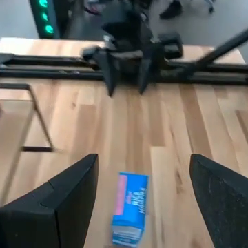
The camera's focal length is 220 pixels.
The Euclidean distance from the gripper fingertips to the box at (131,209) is 7.4 inches.
